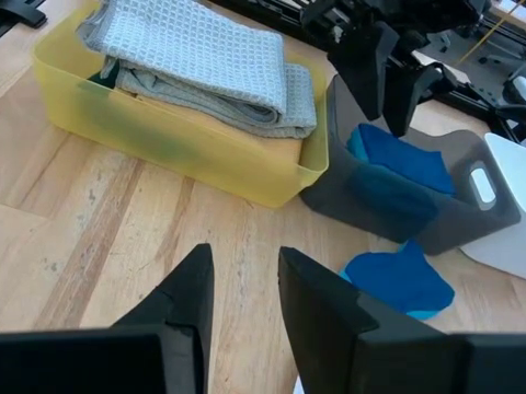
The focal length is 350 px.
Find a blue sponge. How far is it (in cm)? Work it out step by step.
Pixel: (395, 277)
Opposite edges: (366, 253), (451, 301)
Apparent size = √((451 - 366)² + (301 - 253)²) = 98 px
True size ≈ 8.9 cm
Distance = focal length · true size / apparent size = 350 · 8.9 / 98 = 31.8 cm
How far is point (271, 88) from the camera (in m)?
0.32
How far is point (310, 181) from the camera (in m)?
0.30
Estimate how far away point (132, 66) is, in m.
0.29
